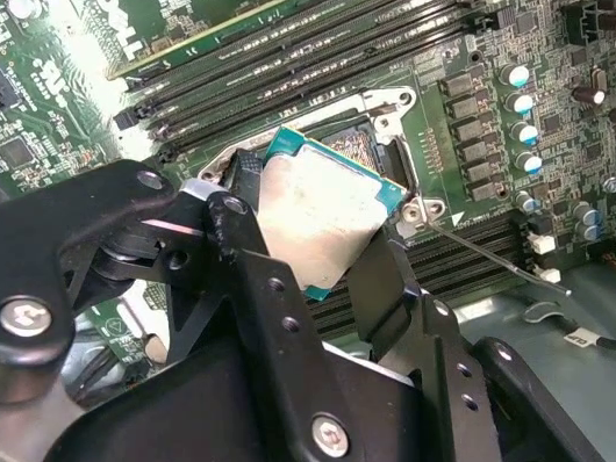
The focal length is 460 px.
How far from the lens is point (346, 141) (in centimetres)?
20.4

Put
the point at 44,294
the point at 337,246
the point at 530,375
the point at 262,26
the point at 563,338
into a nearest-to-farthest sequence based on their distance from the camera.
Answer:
the point at 44,294
the point at 530,375
the point at 337,246
the point at 262,26
the point at 563,338

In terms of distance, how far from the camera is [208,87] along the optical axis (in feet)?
0.624

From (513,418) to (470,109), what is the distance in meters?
0.136

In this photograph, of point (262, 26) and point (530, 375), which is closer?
point (530, 375)

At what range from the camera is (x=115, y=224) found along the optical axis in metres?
0.087

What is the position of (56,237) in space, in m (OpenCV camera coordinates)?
(-0.041, 0.001, 0.073)

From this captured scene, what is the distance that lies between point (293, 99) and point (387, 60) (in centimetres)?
4.2

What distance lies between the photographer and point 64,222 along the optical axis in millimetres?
77

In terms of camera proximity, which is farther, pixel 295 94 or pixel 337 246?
pixel 295 94

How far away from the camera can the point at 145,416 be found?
0.189 feet

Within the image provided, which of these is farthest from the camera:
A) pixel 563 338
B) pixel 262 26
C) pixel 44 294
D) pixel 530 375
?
pixel 563 338

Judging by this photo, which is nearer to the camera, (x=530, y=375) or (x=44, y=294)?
(x=44, y=294)

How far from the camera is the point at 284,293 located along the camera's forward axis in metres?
0.086

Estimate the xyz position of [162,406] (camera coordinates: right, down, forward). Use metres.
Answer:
(-0.019, 0.024, 0.060)

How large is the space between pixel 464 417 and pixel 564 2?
180 millimetres

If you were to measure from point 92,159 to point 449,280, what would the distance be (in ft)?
0.605

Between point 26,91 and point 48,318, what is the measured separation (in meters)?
0.169

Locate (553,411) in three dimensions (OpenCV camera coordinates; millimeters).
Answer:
(53, 39, 100)

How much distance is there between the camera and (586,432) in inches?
7.03

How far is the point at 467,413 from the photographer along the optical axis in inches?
3.26

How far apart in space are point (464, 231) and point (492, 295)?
0.046m

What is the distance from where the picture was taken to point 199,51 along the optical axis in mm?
174
